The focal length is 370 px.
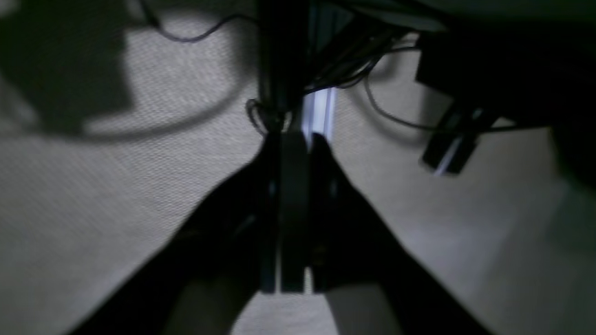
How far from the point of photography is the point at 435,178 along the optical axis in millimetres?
863

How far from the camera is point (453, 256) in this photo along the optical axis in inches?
39.11

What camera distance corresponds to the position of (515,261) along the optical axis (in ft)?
3.560

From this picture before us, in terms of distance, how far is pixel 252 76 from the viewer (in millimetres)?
649

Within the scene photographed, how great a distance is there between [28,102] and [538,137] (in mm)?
1052

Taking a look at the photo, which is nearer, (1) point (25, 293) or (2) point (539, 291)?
(1) point (25, 293)

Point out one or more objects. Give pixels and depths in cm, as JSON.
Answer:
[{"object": "metal post", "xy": [320, 112], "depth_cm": 64.7}]

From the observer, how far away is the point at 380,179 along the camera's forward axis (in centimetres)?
81.8

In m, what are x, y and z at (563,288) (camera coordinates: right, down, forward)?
(0.874, 0.400, 1.216)

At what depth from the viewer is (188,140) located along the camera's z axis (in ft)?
2.170

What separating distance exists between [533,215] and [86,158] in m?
1.088

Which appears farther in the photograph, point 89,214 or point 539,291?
point 539,291

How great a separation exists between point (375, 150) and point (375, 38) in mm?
362

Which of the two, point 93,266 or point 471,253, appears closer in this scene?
point 93,266

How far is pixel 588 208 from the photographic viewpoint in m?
1.087

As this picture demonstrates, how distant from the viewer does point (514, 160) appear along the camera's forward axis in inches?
36.17

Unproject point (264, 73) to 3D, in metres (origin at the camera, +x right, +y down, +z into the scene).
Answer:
(-0.058, -0.160, 0.653)

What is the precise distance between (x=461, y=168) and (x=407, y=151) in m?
0.141
